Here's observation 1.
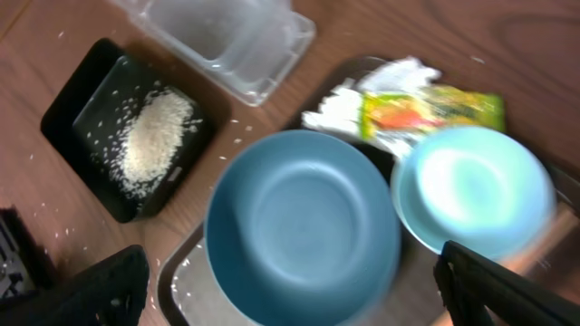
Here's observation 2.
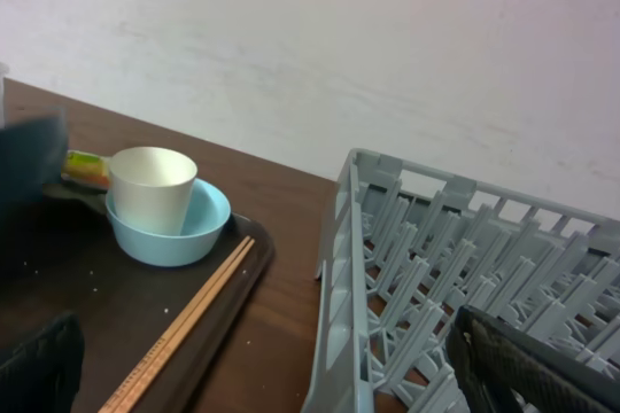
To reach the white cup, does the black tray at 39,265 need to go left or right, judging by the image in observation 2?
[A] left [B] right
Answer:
B
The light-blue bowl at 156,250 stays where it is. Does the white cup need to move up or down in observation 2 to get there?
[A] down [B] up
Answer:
A
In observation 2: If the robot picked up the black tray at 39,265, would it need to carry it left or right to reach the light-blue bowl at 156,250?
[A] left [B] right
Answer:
B
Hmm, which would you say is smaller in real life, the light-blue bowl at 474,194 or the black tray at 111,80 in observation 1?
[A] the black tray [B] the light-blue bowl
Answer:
B
